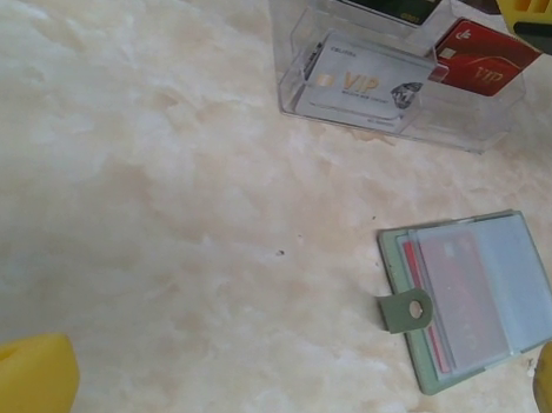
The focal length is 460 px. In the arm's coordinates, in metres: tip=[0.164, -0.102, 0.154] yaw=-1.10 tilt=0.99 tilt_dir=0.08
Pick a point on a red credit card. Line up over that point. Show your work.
Red credit card: pixel (481, 58)
Where the gripper would land: (142, 382)
Gap right in the picture: about 0.199 m
Gap up in the picture: about 0.228 m
Picture right, in the arm's axes = (cos(yaw), sin(yaw)) = (cos(-1.10), sin(-1.10)) = (0.454, -0.891)
Picture up, in the arm's axes = (-sin(yaw), cos(yaw)) = (0.891, 0.454)
Move = gap right * picture right + gap up * picture up = 0.199 * (0.454, -0.891) + 0.228 * (0.891, 0.454) = (0.293, -0.074) m
Goal = tip + move = (0.164, -0.102) + (0.293, -0.074) = (0.457, -0.176) m
Length of the move = sqrt(0.293^2 + (-0.074)^2) = 0.302 m
Lined up before the move (within 0.02 m)? 0.302 >= 0.02, so no
